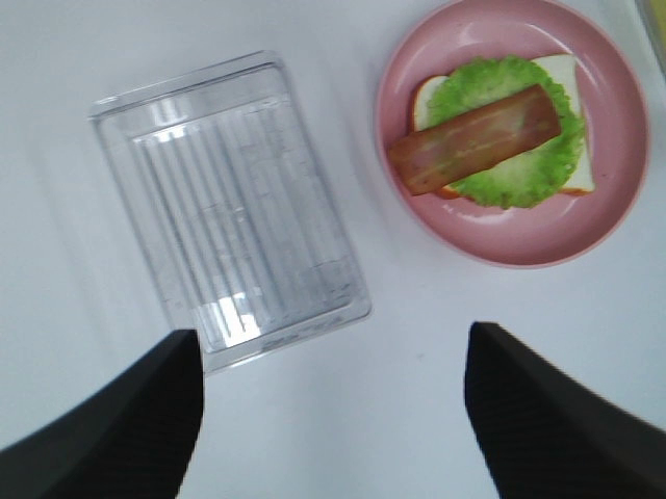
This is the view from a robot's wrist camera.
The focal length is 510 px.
fingertips to the bacon strip at (431, 158) along approach axis ... 10.4 inches
the bacon strip at (431, 158) horizontal side vs hand ... right
jaw tip to the plate at (552, 233) distance ... 13.0 inches
